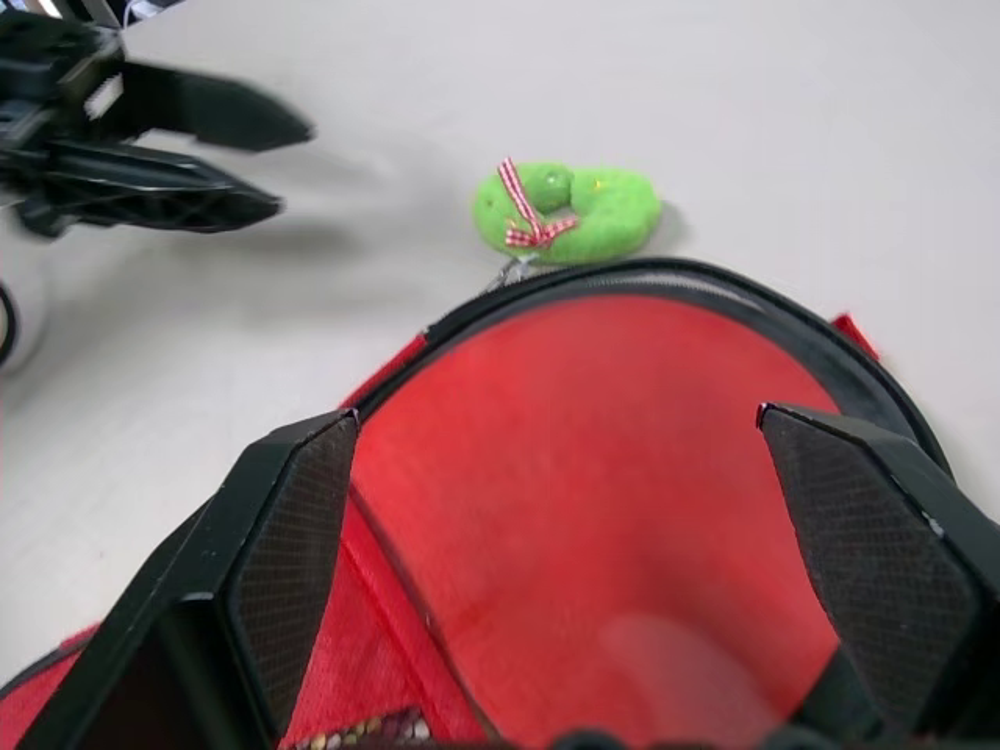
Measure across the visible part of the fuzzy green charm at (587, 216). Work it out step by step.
Physical size ≈ 7.8 cm
Edge pixels: (474, 206), (657, 223)
Size in pixels = √((657 - 474)² + (223 - 206)²) = 184 px
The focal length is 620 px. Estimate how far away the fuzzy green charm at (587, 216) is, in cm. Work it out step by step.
Depth = focal length × physical size / size in pixels = 620 × 7.8 / 184 = 26.3 cm
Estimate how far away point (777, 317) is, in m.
0.207
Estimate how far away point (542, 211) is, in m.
0.261
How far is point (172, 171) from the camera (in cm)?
20.7
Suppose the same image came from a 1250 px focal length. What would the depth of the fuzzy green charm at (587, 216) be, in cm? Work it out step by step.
Depth = focal length × physical size / size in pixels = 1250 × 7.8 / 184 = 53.0 cm
